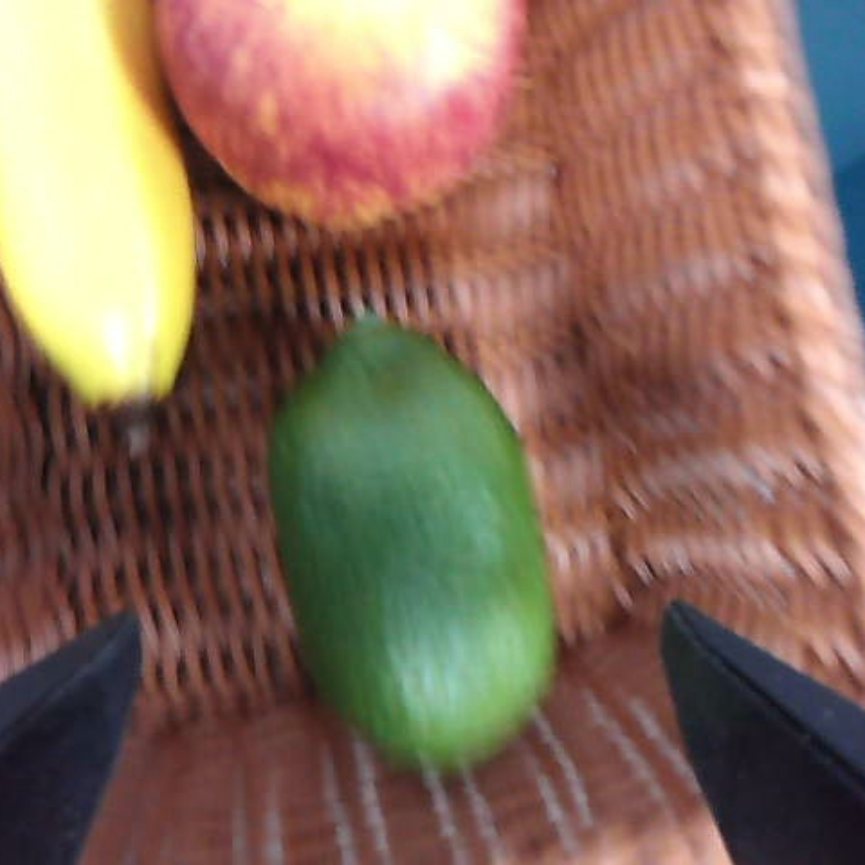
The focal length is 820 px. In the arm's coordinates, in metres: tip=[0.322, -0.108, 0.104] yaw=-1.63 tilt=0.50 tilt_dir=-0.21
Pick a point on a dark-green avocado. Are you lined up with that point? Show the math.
Dark-green avocado: pixel (409, 543)
Going straight down, the gripper lands at: (401, 619)
Error right in the image ≈ 0.001 m
Error up in the image ≈ 0.013 m
Image right, in the arm's axes = (cos(yaw), sin(yaw)) = (cos(-1.63), sin(-1.63)) = (-0.059, -0.998)
Image up, in the arm's axes = (-sin(yaw), cos(yaw)) = (0.998, -0.059)
Move = error right × image right + error up × image up = 0.001 × (-0.059, -0.998) + 0.013 × (0.998, -0.059) = (0.013, -0.002) m
Target = tip + move = (0.322, -0.108) + (0.013, -0.002) = (0.335, -0.110) m
Length of the move = √(0.013² + (-0.002)²) = 0.013 m
Lined up (within 0.02 m)? 0.013 < 0.02, so yes
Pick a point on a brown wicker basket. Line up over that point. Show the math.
Brown wicker basket: pixel (680, 361)
Going straight down, the gripper lands at: (401, 619)
Error right in the image ≈ 0.063 m
Error up in the image ≈ 0.053 m
Image right, in the arm's axes = (cos(yaw), sin(yaw)) = (cos(-1.63), sin(-1.63)) = (-0.059, -0.998)
Image up, in the arm's axes = (-sin(yaw), cos(yaw)) = (0.998, -0.059)
Move = error right × image right + error up × image up = 0.063 × (-0.059, -0.998) + 0.053 × (0.998, -0.059) = (0.049, -0.066) m
Target = tip + move = (0.322, -0.108) + (0.049, -0.066) = (0.371, -0.174) m
Length of the move = √(0.049² + (-0.066)²) = 0.082 m
Lined up to begin with (within 0.02 m)? 0.082 ≥ 0.02, so no
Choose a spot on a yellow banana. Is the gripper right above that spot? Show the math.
Yellow banana: pixel (69, 181)
Going straight down, the gripper lands at: (401, 619)
Error right in the image ≈ -0.061 m
Error up in the image ≈ 0.081 m
Image right, in the arm's axes = (cos(yaw), sin(yaw)) = (cos(-1.63), sin(-1.63)) = (-0.059, -0.998)
Image up, in the arm's axes = (-sin(yaw), cos(yaw)) = (0.998, -0.059)
Move = error right × image right + error up × image up = -0.061 × (-0.059, -0.998) + 0.081 × (0.998, -0.059) = (0.084, 0.056) m
Target = tip + move = (0.322, -0.108) + (0.084, 0.056) = (0.406, -0.052) m
Length of the move = √(0.084² + 0.056²) = 0.101 m
Lined up (within 0.02 m)? 0.101 ≥ 0.02, so no
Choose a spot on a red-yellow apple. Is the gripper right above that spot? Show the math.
Red-yellow apple: pixel (339, 92)
Going straight down, the gripper lands at: (401, 619)
Error right in the image ≈ -0.010 m
Error up in the image ≈ 0.090 m
Image right, in the arm's axes = (cos(yaw), sin(yaw)) = (cos(-1.63), sin(-1.63)) = (-0.059, -0.998)
Image up, in the arm's axes = (-sin(yaw), cos(yaw)) = (0.998, -0.059)
Move = error right × image right + error up × image up = -0.010 × (-0.059, -0.998) + 0.090 × (0.998, -0.059) = (0.090, 0.005) m
Target = tip + move = (0.322, -0.108) + (0.090, 0.005) = (0.412, -0.103) m
Length of the move = √(0.090² + 0.005²) = 0.090 m
Lined up (within 0.02 m)? 0.090 ≥ 0.02, so no
